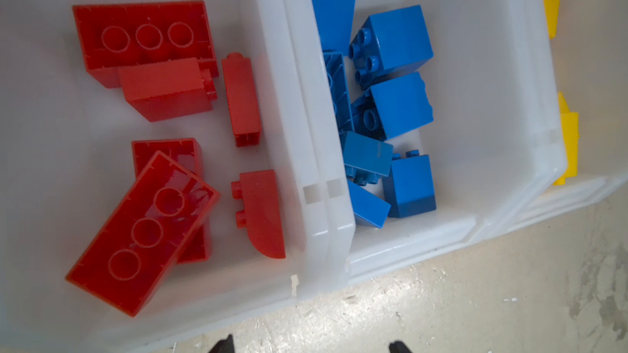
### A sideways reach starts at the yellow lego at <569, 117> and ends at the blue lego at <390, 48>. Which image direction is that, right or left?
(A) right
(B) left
(B)

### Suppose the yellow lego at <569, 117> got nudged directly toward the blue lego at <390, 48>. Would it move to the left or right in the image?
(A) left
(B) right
(A)

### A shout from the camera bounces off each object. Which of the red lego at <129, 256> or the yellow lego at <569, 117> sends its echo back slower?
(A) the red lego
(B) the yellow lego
(B)

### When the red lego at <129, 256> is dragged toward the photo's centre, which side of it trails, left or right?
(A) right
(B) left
(B)

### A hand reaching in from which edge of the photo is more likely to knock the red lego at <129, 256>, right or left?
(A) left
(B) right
(A)

